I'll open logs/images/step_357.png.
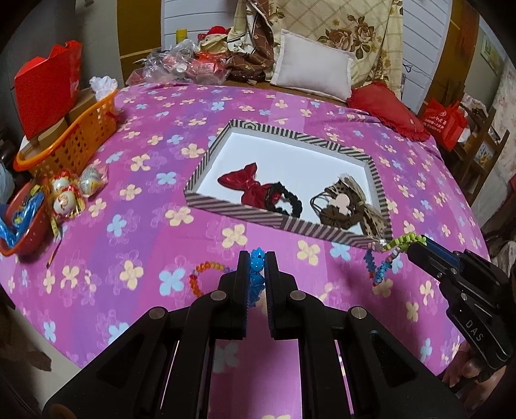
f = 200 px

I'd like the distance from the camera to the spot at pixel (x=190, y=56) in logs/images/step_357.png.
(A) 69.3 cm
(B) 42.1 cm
(A)
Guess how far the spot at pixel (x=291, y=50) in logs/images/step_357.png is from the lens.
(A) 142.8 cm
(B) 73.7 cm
(B)
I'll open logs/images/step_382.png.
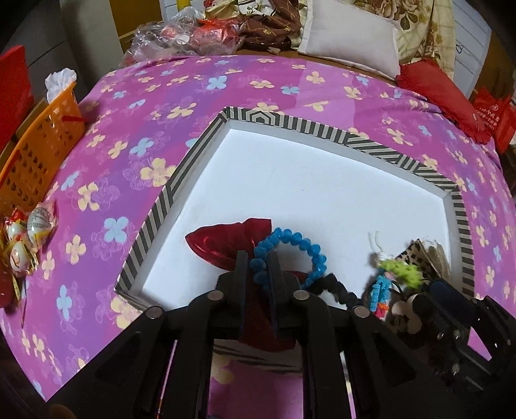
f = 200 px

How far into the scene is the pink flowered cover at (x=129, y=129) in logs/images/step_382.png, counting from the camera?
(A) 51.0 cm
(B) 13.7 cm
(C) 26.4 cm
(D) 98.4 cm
(C)
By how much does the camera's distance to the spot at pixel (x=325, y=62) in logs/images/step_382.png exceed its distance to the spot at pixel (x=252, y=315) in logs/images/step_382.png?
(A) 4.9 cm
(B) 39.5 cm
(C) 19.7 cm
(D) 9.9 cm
(B)
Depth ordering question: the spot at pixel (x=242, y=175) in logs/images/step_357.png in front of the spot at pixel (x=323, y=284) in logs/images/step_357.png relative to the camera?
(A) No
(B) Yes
(A)
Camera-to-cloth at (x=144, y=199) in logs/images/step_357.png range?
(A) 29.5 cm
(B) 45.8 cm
(A)
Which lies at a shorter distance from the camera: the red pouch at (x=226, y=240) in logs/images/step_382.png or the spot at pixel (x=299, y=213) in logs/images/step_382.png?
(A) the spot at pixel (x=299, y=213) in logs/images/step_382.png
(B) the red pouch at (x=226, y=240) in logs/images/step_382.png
(B)
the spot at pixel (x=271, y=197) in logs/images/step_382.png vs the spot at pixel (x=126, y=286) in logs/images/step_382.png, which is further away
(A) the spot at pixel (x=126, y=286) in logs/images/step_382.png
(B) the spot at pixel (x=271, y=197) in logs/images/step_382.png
(B)
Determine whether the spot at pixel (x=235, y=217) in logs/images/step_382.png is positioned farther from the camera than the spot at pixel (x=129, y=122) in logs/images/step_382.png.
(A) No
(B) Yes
(A)
